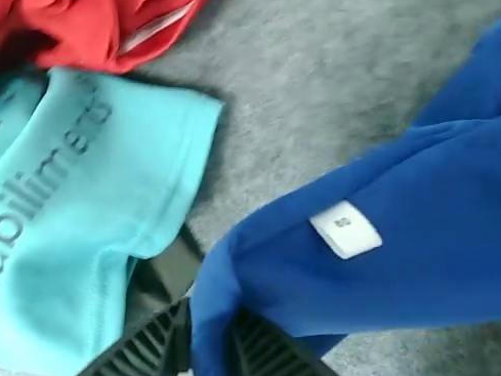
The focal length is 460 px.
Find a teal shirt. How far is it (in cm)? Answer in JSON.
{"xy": [41, 220], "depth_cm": 20.5}
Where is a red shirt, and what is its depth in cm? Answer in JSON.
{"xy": [41, 27], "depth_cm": 23.6}
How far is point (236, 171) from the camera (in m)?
0.259
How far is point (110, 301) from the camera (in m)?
0.239
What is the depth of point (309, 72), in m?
0.246
